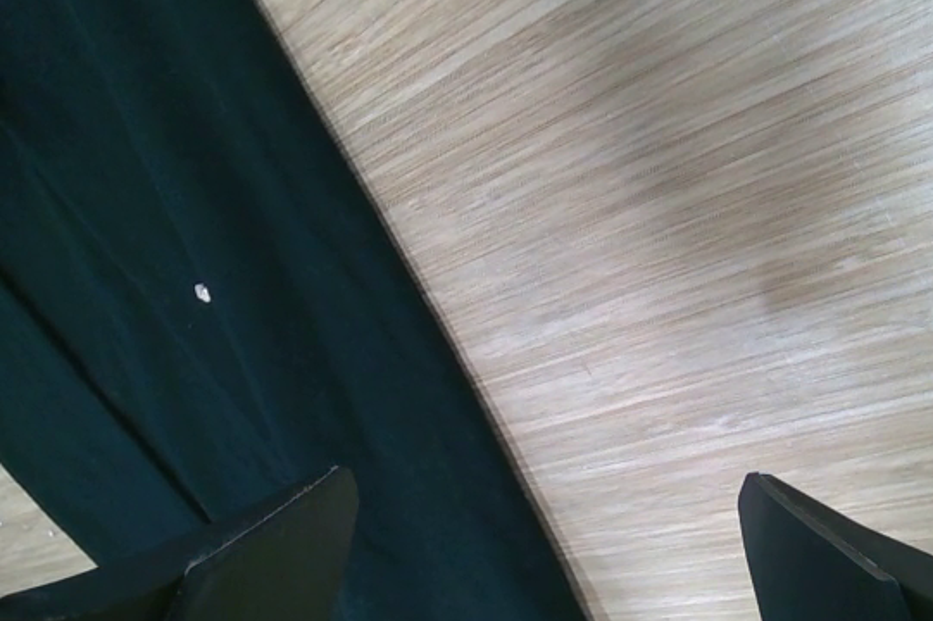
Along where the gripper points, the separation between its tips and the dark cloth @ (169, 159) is 4.6 inches.
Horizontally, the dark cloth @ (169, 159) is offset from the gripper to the left.
